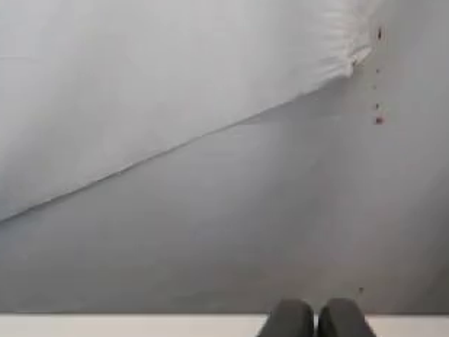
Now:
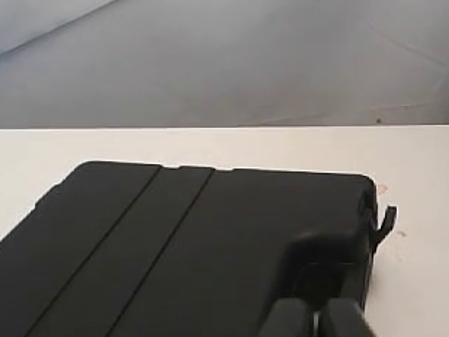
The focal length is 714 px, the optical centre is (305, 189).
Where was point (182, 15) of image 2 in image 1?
[173, 190]
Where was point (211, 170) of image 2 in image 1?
out of view
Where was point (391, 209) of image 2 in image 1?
out of view
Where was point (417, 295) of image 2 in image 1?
out of view
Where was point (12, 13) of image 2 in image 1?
[9, 187]
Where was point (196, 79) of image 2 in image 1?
[184, 249]
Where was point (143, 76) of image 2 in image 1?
[132, 245]
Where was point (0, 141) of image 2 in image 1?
out of view
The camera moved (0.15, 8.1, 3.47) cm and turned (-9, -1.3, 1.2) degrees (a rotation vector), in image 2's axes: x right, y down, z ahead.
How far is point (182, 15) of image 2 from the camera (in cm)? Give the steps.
Match in image 1: (173, 190)
Lens distortion: small
With the camera's turn undone = (173, 190) rotated by (9, 1.3, -1.2) degrees = (187, 80)
Disparity in y = 80 - 15 = 65 px
Pixels from centre = 80 - 189 = -109 px
Depth = (focal length · move down - pixels from centre · move ahead) / disparity = (714 · 8.1 - (-109) · 3.47) / 65 = (5783.4 - (-378.23)) / 65 = 6161.63 / 65 = 94.8 cm
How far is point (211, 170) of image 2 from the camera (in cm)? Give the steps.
Match in image 1: out of view, so can't triangulate
Depth ≈ 49.7 cm
